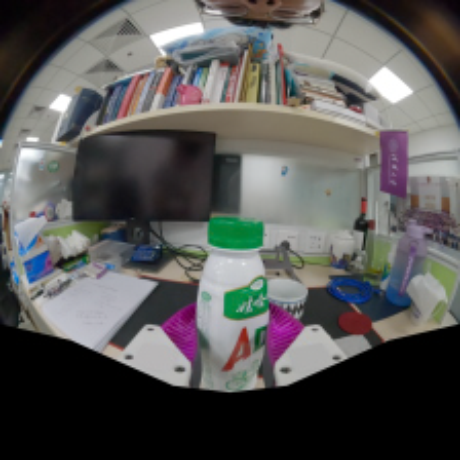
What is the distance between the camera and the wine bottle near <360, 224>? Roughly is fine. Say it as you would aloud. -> Fifty-seven centimetres
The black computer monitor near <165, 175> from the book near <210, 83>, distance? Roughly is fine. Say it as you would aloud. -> Thirty-five centimetres
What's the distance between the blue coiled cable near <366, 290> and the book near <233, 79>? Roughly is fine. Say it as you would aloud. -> Seventy-seven centimetres
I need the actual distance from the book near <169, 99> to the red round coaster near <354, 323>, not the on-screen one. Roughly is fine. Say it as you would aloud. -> Eighty-three centimetres
